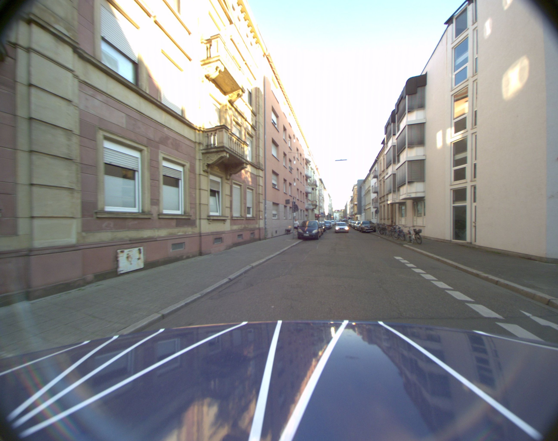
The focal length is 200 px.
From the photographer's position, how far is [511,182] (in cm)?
762

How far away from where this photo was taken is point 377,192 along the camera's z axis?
3465 cm

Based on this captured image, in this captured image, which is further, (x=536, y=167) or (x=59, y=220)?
(x=536, y=167)

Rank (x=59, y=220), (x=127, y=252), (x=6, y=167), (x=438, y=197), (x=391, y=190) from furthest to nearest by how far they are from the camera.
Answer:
(x=391, y=190), (x=438, y=197), (x=127, y=252), (x=59, y=220), (x=6, y=167)

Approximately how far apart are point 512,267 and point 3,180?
514 inches

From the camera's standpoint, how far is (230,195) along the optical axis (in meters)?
10.4

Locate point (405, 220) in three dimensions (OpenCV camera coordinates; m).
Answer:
(12.91, -0.26, 20.17)

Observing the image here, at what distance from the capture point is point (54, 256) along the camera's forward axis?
3.84 meters

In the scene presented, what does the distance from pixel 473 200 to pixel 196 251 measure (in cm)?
1450

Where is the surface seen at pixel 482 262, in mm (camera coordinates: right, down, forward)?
(7585, 1498, 7327)

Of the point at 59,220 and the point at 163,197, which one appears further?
the point at 163,197

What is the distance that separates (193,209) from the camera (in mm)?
7751

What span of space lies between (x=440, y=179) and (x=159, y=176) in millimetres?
16053

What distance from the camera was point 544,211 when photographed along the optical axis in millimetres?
6381

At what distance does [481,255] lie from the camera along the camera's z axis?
862 centimetres

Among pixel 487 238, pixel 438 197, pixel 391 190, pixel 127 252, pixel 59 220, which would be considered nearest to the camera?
pixel 59 220

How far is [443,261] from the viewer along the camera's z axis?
758 cm

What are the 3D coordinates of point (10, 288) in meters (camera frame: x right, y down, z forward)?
(-4.65, 1.13, 3.38)

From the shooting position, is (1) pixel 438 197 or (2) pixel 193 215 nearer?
(2) pixel 193 215

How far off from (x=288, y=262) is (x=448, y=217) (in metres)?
11.1

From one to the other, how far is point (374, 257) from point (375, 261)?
936 millimetres

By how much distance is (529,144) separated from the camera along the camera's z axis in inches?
272

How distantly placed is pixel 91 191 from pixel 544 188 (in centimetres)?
1316
